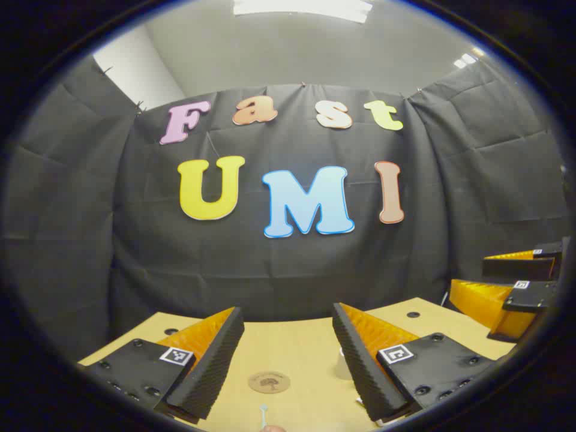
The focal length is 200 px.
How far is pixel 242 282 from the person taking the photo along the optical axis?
2.420 feet

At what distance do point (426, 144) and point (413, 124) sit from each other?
0.480 ft

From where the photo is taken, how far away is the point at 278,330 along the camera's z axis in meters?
0.577

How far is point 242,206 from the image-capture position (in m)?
0.771

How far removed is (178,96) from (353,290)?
6.210ft

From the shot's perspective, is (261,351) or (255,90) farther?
(255,90)

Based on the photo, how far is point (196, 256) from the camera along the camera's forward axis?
2.444ft

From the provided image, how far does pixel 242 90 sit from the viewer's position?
0.834 metres

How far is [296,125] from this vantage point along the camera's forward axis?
0.816 m

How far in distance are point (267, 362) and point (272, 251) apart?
1.571ft

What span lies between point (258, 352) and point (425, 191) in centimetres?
105.0

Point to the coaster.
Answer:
(269, 382)

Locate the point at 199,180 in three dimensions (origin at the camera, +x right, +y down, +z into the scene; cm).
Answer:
(-39.5, -18.4, 78.2)

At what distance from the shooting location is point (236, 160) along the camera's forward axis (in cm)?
79.4

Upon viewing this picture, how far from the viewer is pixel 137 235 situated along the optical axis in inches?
29.17

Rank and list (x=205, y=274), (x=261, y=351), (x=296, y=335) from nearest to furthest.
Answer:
(x=261, y=351), (x=296, y=335), (x=205, y=274)

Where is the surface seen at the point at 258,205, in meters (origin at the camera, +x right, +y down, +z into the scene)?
(-0.121, -0.049, 0.772)

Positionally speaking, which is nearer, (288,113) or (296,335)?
(296,335)
